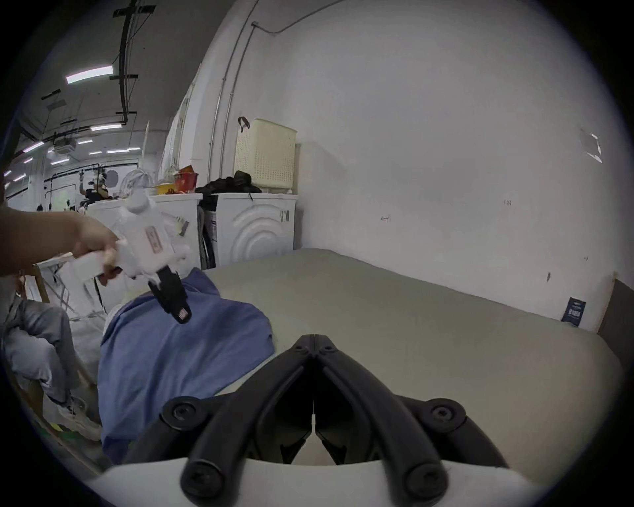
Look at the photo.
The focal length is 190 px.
Input: Tell which is farther away: point (x=345, y=321) or point (x=195, y=198).
Output: Point (x=195, y=198)
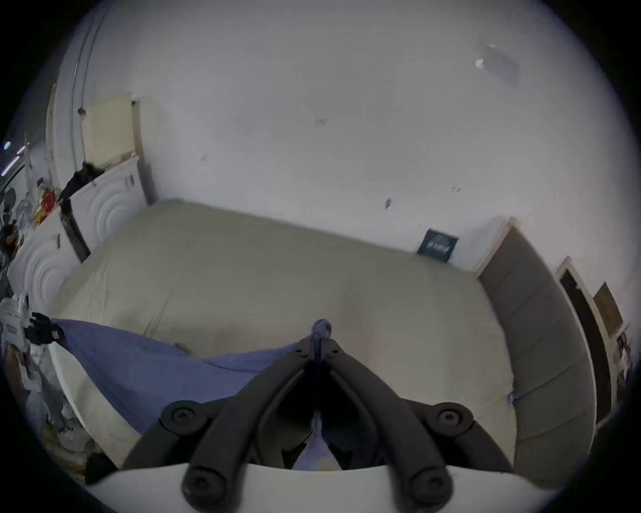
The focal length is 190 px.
Input: Tell which is farther away: point (x=297, y=101) or point (x=195, y=340).
Output: Point (x=297, y=101)
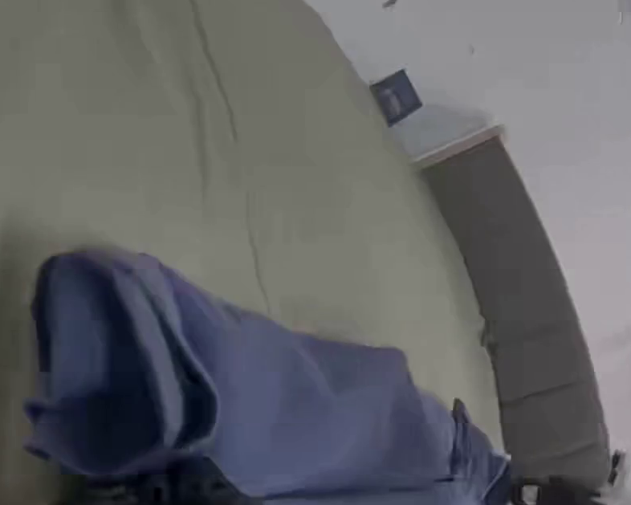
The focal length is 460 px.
Input: Tell which is farther away: point (x=562, y=319) or point (x=528, y=99).
Output: Point (x=528, y=99)
